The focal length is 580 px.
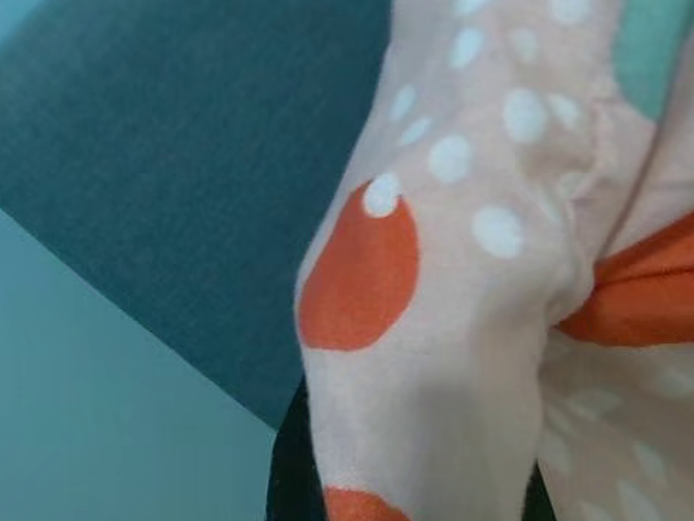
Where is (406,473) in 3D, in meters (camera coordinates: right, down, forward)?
(0.006, 0.022, 0.060)

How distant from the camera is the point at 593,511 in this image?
0.103 metres

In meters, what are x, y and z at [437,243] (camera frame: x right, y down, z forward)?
(0.010, -0.002, 0.062)

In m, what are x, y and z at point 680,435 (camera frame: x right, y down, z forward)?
(0.059, 0.031, 0.105)

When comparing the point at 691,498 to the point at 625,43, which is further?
the point at 691,498

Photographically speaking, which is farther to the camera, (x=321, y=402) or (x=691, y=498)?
(x=691, y=498)

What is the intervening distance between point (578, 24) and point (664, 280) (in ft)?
0.129

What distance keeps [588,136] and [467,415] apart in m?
0.036

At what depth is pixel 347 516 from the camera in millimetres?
60

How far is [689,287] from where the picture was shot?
8.5cm

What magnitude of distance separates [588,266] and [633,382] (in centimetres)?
4.0

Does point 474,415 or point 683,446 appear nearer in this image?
point 474,415

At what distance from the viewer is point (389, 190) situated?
64 mm

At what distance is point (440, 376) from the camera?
59 mm

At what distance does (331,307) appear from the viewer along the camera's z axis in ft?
0.207

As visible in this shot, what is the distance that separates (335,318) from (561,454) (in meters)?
0.060

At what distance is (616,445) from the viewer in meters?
0.106

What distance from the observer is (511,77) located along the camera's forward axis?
0.223 feet

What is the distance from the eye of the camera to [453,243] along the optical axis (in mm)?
62

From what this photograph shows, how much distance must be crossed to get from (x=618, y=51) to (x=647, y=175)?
18mm
